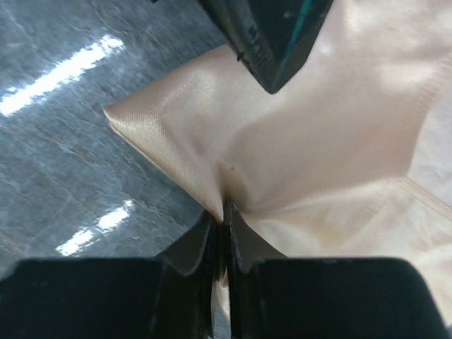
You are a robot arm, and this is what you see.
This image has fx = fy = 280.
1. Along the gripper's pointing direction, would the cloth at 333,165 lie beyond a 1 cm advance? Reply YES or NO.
YES
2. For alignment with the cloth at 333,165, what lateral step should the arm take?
right by 65 mm
